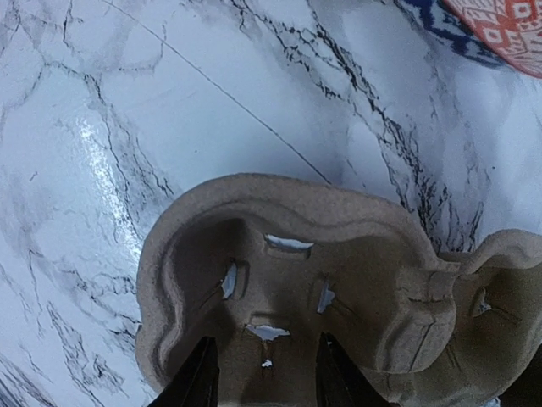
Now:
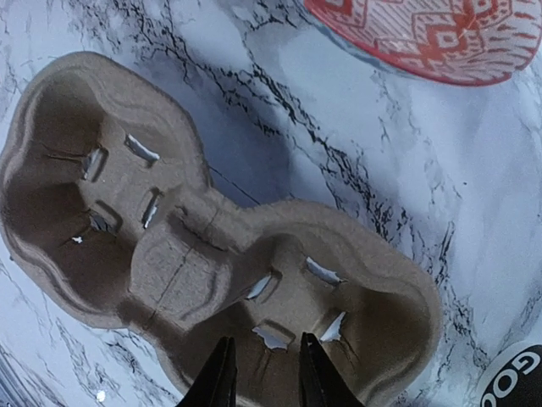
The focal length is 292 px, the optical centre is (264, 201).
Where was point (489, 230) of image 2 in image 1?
[509, 213]
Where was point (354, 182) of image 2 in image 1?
[406, 155]
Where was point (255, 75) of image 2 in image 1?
[318, 35]
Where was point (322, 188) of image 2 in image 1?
[378, 158]
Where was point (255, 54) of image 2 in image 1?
[319, 15]
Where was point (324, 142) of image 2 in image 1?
[382, 113]
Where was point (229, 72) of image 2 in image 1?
[292, 28]
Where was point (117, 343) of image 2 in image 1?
[125, 331]
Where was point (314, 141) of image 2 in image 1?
[373, 110]
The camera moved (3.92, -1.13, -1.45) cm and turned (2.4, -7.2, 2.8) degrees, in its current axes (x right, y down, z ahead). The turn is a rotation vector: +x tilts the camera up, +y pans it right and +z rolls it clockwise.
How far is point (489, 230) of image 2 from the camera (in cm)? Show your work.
Match in image 1: (509, 213)
Lens distortion: too large to triangulate
Estimated depth ~ 12.9 cm
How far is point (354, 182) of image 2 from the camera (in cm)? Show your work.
Match in image 1: (406, 155)
Lens distortion: too large to triangulate
Estimated depth ~ 13.1 cm
